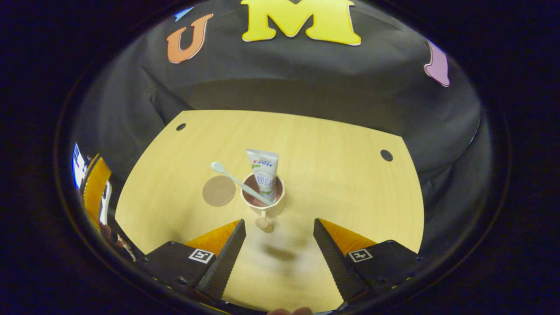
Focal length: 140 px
From the look of it, the spot at [307, 249] is 25.2 centimetres from the camera.
The estimated depth of the worktop located at [341, 166] from the camera is 37.1 centimetres.
The spot at [214, 96] and the worktop located at [341, 166] sit about 60.3 centimetres from each other.
The camera is separated from the spot at [214, 96] by 51.7 centimetres.
As the crow flies, the spot at [355, 243] to the spot at [166, 115] is 101.9 centimetres.
Between the spot at [355, 243] and the spot at [166, 115], the one lying at greater depth is the spot at [166, 115].
